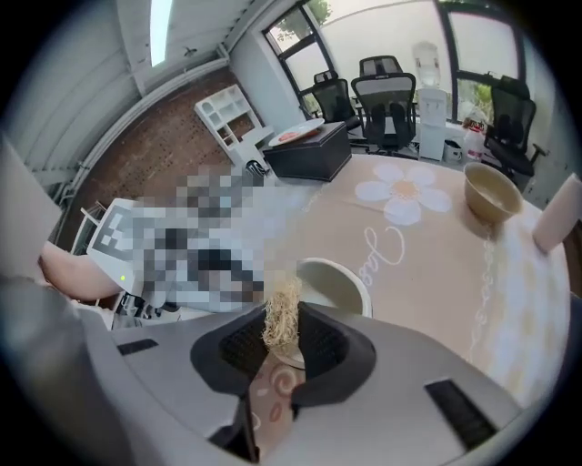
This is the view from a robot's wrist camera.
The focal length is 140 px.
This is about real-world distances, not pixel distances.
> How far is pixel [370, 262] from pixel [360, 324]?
0.123 m
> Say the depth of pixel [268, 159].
0.379 m
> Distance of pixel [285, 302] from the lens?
0.095 m
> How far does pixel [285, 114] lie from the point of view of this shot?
2.229 m
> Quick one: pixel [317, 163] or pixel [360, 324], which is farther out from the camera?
pixel [317, 163]
